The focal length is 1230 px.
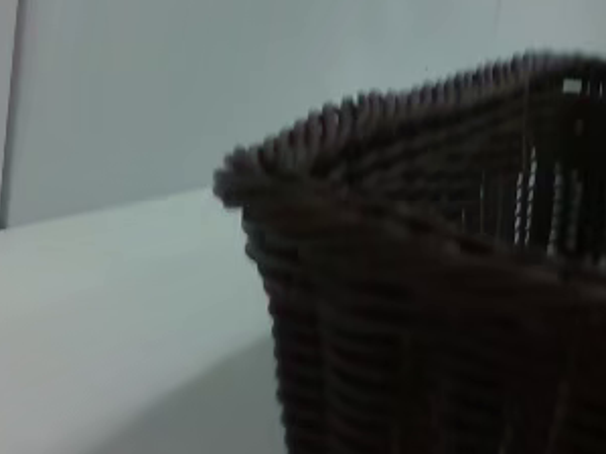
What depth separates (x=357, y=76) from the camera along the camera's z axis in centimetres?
65.6

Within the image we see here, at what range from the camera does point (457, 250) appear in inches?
8.82

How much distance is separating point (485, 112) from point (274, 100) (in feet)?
0.721

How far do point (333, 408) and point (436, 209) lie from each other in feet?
0.400

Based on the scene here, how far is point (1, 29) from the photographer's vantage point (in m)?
0.454

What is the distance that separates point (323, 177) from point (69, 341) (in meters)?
0.145

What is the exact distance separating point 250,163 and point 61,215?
26.9cm

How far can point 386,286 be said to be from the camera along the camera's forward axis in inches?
9.14

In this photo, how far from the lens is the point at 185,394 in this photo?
0.376 metres

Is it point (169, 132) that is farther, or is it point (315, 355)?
point (169, 132)

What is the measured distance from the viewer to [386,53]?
0.671 metres

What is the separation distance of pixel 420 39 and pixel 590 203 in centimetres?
24.3

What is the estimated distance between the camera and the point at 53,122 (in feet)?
1.609

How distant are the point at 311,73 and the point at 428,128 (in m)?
0.277

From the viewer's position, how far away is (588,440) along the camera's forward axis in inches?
9.10

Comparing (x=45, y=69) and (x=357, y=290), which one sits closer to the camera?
(x=357, y=290)

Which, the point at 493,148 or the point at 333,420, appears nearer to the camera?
the point at 333,420

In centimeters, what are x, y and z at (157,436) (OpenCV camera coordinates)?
(-4.1, 5.9, 34.8)

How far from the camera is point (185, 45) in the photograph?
0.537 metres

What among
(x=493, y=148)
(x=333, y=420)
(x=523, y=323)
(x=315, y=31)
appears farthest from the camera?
(x=315, y=31)

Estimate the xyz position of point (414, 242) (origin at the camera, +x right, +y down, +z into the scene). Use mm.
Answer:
(20, 3, 224)

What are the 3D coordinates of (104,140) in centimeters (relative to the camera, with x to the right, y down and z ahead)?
(-8.3, -3.6, 51.6)

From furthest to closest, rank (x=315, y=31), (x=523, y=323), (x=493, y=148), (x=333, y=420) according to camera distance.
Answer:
(x=315, y=31) → (x=493, y=148) → (x=333, y=420) → (x=523, y=323)
